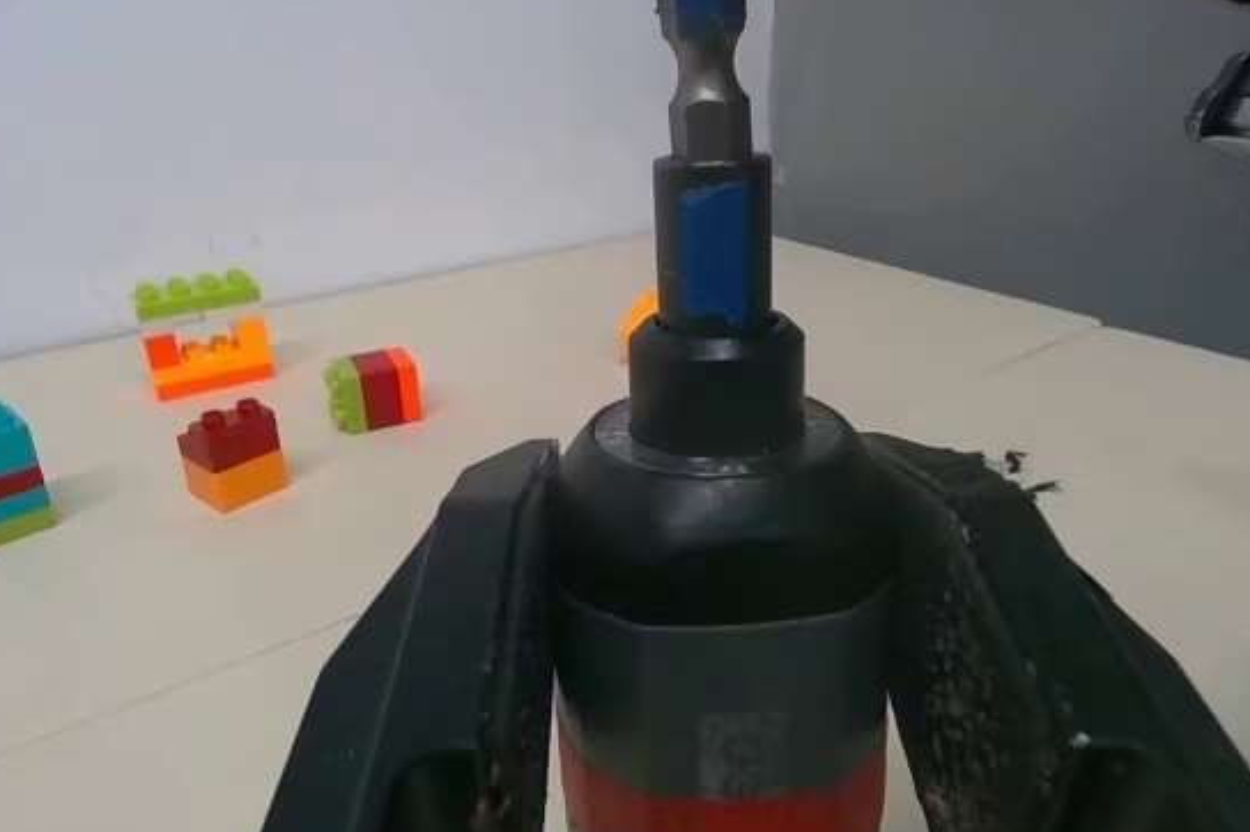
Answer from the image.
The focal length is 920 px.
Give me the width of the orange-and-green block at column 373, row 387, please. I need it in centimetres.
About 4.3 centimeters
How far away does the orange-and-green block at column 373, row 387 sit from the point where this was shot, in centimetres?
About 43.8 centimeters
